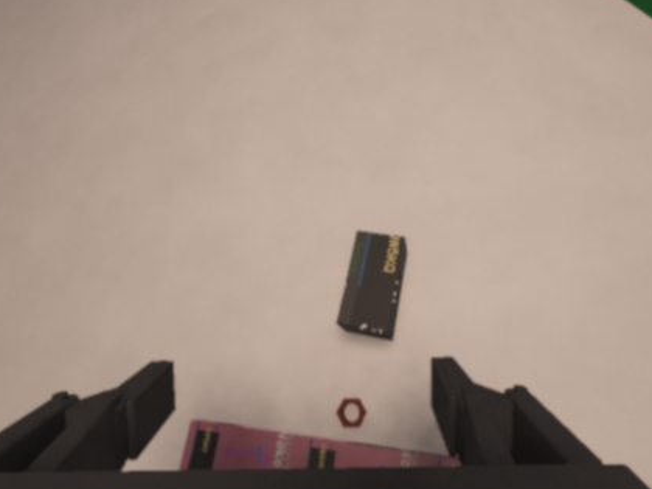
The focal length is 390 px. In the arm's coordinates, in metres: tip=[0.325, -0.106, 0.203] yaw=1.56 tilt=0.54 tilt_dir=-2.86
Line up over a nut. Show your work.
Nut: at (342, 413)
Spot straight below the gripper: (351, 389)
Error right in the image ≈ -0.004 m
Error up in the image ≈ -0.013 m
Image right, in the arm's axes = (cos(yaw), sin(yaw)) = (cos(1.56), sin(1.56)) = (0.011, 1.000)
Image up, in the arm's axes = (-sin(yaw), cos(yaw)) = (-1.000, 0.011)
Move = error right × image right + error up × image up = -0.004 × (0.011, 1.000) + (-0.013) × (-1.000, 0.011) = (0.013, -0.004) m
Goal = tip + move = (0.325, -0.106) + (0.013, -0.004) = (0.338, -0.110) m
Distance to move = √(0.013² + (-0.004)²) = 0.014 m
Already lined up (within 0.02 m)? 0.014 < 0.02, so yes
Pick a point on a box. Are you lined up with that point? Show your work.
Box: at (373, 284)
Spot straight below the gripper: (351, 389)
Error right in the image ≈ 0.021 m
Error up in the image ≈ 0.060 m
Image right, in the arm's axes = (cos(yaw), sin(yaw)) = (cos(1.56), sin(1.56)) = (0.011, 1.000)
Image up, in the arm's axes = (-sin(yaw), cos(yaw)) = (-1.000, 0.011)
Move = error right × image right + error up × image up = 0.021 × (0.011, 1.000) + 0.060 × (-1.000, 0.011) = (-0.060, 0.022) m
Goal = tip + move = (0.325, -0.106) + (-0.060, 0.022) = (0.265, -0.084) m
Distance to move = √((-0.060)² + 0.022²) = 0.064 m
Lined up (within 0.02 m)? 0.064 ≥ 0.02, so no
